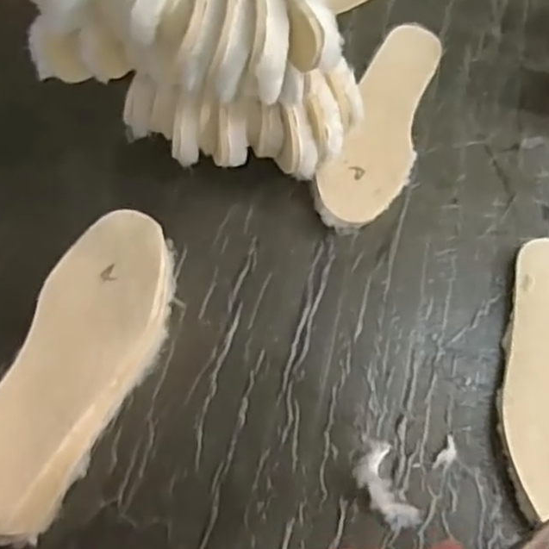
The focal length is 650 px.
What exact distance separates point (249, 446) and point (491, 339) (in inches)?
9.15

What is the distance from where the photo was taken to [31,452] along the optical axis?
1.535 feet

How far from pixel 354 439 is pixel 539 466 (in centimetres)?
14.2

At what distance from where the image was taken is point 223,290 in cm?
59.8

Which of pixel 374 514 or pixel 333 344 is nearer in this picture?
pixel 374 514

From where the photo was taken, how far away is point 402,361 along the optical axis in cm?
57.6

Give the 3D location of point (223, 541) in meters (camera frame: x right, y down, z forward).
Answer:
(-0.039, 0.202, 0.513)

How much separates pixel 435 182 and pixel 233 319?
0.812ft

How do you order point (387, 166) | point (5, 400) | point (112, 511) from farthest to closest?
point (387, 166)
point (112, 511)
point (5, 400)

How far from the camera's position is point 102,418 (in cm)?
50.5

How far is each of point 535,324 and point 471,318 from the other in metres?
0.053

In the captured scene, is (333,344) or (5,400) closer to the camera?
(5,400)

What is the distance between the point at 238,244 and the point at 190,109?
0.135m

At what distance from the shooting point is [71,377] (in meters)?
0.487

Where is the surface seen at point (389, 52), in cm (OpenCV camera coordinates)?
(12.5, -24.1, 68.6)

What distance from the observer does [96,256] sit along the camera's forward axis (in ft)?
1.706

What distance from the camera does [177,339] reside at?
576mm

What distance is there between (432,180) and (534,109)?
147 millimetres

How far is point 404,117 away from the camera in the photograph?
0.655m

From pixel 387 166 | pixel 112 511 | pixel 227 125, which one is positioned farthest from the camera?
pixel 387 166

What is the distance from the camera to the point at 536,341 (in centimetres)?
56.2

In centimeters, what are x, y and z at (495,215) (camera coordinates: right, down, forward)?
(21.5, -5.8, 63.4)

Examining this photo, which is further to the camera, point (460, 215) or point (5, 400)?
point (460, 215)
